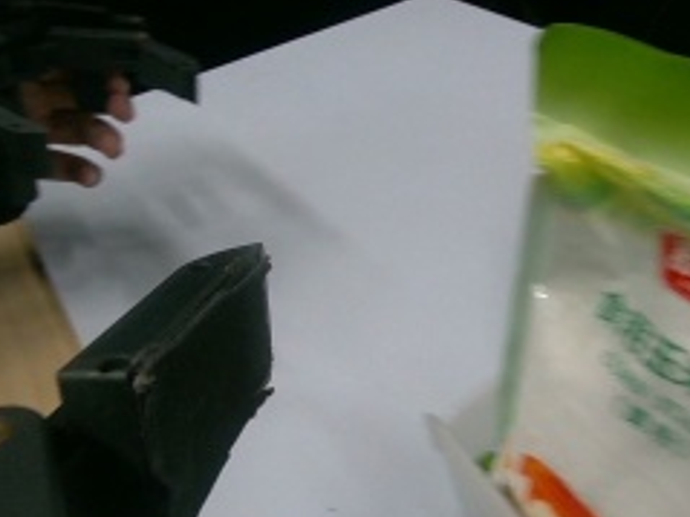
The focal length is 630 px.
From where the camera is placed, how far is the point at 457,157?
0.476 meters

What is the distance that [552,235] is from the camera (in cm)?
19.3

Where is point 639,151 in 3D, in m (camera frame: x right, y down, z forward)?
(0.083, -0.030, 0.167)

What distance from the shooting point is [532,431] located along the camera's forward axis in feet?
0.680

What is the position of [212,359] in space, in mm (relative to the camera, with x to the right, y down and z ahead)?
(-16, 12, 80)

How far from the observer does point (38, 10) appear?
1.197 feet

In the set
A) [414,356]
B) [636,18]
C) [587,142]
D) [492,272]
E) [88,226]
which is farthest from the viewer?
[636,18]

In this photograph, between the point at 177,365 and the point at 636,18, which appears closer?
the point at 177,365

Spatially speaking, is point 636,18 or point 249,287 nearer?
point 249,287

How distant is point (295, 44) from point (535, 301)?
0.564 m

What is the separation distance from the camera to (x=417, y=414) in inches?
12.16

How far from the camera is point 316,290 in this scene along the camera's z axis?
15.53 inches

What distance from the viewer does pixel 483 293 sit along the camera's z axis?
1.186 feet

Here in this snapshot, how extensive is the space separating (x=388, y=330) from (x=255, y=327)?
10.57 inches

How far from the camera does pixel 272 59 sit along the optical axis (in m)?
0.679

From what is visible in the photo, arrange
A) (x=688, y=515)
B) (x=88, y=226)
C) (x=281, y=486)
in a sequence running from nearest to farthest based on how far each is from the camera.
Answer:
(x=688, y=515)
(x=281, y=486)
(x=88, y=226)

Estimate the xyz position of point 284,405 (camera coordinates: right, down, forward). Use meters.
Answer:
(-0.030, 0.076, 0.331)

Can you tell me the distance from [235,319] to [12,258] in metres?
0.487

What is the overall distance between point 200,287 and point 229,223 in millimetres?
389

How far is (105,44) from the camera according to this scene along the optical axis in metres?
0.364

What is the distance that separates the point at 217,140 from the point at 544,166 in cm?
42.2

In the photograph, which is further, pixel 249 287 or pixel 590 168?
pixel 590 168

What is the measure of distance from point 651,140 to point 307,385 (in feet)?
0.742
